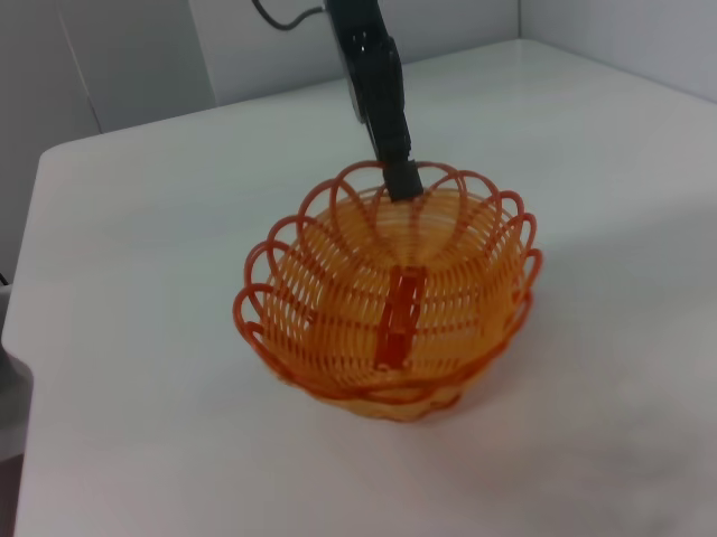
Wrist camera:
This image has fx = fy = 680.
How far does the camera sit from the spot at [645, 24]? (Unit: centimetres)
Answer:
About 65.4 cm.
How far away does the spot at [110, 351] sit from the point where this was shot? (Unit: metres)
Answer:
Roughly 0.402 m from the viewpoint.
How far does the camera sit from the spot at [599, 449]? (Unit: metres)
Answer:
I'd estimate 0.289 m.
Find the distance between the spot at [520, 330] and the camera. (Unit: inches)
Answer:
I'd say 14.3 in.
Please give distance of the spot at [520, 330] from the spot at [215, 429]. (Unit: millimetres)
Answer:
It comes to 165 mm.
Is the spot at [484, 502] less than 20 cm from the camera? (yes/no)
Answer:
no
